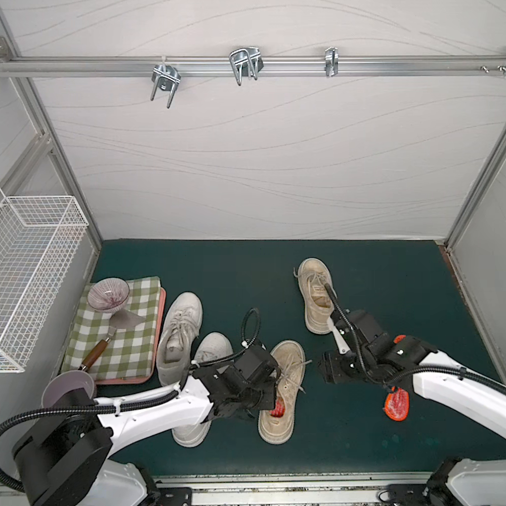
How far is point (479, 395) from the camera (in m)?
0.50
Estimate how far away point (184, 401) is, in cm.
55.3
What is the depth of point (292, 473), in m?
0.82
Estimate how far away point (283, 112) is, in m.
0.93
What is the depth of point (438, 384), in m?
0.53
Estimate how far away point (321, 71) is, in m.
0.81
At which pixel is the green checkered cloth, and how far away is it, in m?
(131, 352), 0.975 m
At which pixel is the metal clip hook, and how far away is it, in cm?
(331, 64), 79.4 cm
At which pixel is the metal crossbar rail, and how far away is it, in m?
(2, 66), 0.784 m
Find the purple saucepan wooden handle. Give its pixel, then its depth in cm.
(57, 389), 86.8 cm
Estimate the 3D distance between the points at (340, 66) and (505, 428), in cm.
72.9
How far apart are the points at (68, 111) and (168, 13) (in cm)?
35.5
